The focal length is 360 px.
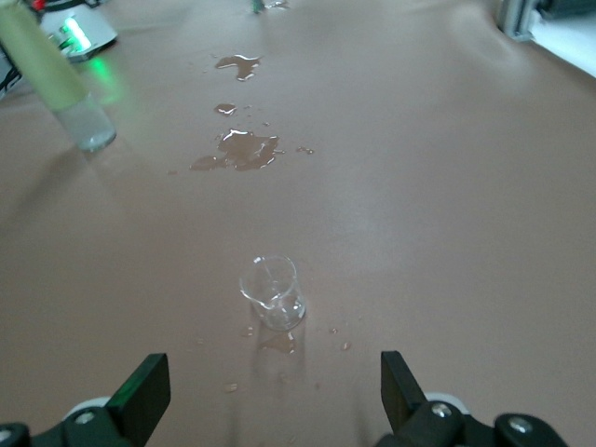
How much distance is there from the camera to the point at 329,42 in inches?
30.81

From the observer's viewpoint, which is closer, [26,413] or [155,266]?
[26,413]

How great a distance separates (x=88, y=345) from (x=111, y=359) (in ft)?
0.125

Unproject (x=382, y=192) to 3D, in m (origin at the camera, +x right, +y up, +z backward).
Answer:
(0.101, 0.040, -0.442)

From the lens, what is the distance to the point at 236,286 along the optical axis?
390mm

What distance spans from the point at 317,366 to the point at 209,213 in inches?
9.96

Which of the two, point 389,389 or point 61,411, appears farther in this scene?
point 61,411

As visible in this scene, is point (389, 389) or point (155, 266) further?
point (155, 266)

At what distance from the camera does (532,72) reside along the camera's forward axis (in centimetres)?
54.9

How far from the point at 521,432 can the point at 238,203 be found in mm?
419

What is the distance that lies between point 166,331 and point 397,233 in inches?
10.43

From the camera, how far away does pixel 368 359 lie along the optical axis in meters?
0.310

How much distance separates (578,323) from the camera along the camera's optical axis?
296 mm

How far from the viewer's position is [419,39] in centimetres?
70.5

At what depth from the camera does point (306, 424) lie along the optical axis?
11.24 inches

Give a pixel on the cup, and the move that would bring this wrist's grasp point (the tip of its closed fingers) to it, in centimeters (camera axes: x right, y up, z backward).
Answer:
(271, 291), offset (-1.9, -1.0, -21.3)

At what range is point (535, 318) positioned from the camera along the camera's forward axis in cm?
30.6

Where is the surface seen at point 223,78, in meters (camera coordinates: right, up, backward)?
(-0.161, 0.309, -0.758)
